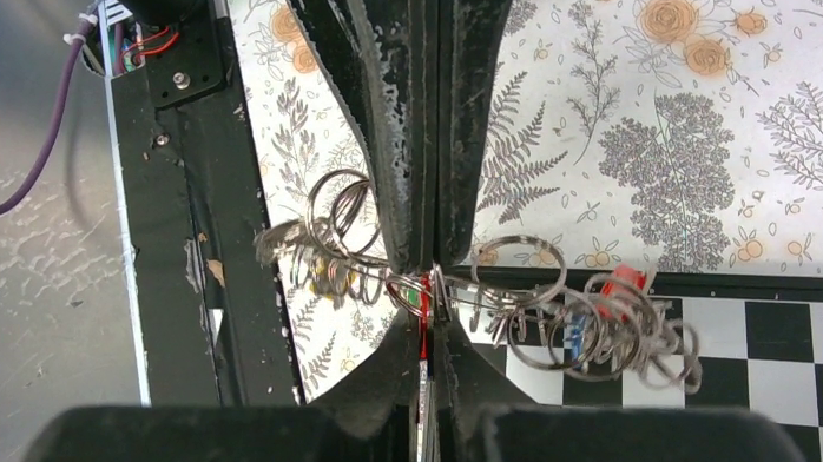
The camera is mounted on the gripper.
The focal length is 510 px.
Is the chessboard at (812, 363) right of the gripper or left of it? From what I can see, right.
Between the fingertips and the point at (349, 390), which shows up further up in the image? The fingertips are further up in the image.
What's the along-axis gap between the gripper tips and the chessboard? 2.3 inches in the pointing direction.
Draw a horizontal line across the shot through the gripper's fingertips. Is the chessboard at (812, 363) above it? No.
